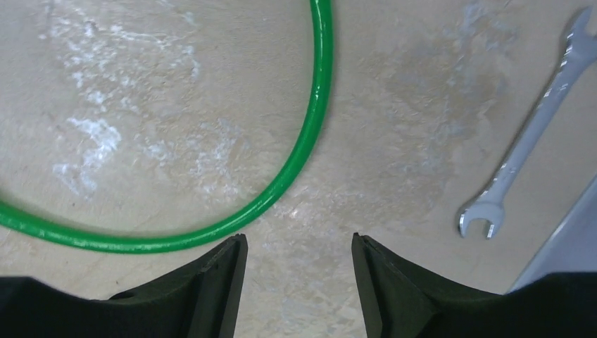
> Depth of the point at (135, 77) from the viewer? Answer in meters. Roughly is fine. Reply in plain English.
Looking through the camera, the point at (135, 77) is about 0.19 m away.
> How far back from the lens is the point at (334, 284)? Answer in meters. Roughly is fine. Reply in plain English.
From the lens, the point at (334, 284) is about 0.25 m away.
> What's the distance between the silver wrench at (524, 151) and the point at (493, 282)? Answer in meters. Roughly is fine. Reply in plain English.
Measured in 3D, the distance from the silver wrench at (524, 151) to the point at (493, 282) is 0.12 m.
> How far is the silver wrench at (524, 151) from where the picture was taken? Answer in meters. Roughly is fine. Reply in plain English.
From the lens, the silver wrench at (524, 151) is about 0.22 m away.
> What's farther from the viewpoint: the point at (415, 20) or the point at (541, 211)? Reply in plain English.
For the point at (415, 20) versus the point at (541, 211), the deeper object is the point at (541, 211).
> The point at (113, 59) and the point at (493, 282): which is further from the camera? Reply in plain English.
Comparing how far the point at (113, 59) and the point at (493, 282) are from the camera, the farther is the point at (493, 282).
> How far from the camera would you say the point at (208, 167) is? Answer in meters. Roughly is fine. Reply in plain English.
The distance from the camera to the point at (208, 167) comes out to 0.21 m.
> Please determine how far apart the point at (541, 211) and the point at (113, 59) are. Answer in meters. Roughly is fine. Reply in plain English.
The direct distance between the point at (541, 211) and the point at (113, 59) works out to 0.33 m.
